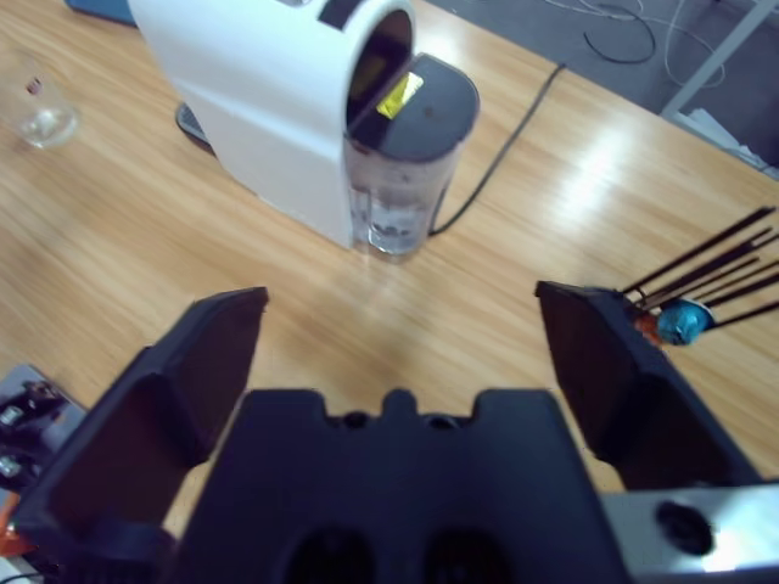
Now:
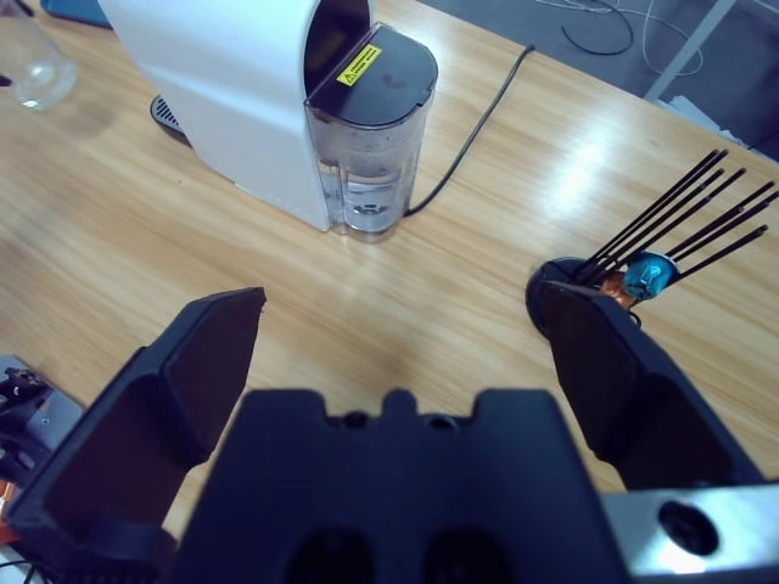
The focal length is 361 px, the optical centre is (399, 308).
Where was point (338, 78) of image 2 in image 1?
[379, 109]
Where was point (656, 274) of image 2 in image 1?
[693, 323]
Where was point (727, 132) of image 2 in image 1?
[745, 147]
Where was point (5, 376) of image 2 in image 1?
[22, 389]
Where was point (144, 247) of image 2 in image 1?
[165, 259]
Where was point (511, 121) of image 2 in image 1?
[540, 142]
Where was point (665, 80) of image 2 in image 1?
[686, 93]
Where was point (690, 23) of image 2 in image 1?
[714, 35]
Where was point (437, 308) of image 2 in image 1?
[458, 334]
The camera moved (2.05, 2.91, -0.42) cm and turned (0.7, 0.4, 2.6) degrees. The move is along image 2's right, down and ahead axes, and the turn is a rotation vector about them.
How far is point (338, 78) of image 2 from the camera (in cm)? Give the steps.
In image 1: (379, 109)
Lens distortion: small
Without the rotation = (379, 109) rotated by (-0.7, -0.4, -2.6) degrees = (368, 116)
Disparity in y = 116 − 78 = 38 px
Pixels from centre = 116 − 308 = -192 px
Depth = (focal length × move down − pixels from centre × move ahead) / disparity = (361 × 2.91 − (-192) × (-0.42)) / 38 = (1050.51 − 80.64) / 38 = 969.87 / 38 = 25.5 cm
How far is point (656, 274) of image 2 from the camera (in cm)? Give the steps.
In image 1: (693, 323)
Lens distortion: small
Without the rotation = (693, 323) rotated by (-0.7, -0.4, -2.6) degrees = (689, 314)
Disparity in y = 314 − 274 = 40 px
Pixels from centre = 314 − 308 = 6 px
Depth = (focal length × move down − pixels from centre × move ahead) / disparity = (361 × 2.91 − 6 × (-0.42)) / 40 = (1050.51 − (-2.52)) / 40 = 1053.03 / 40 = 26.3 cm
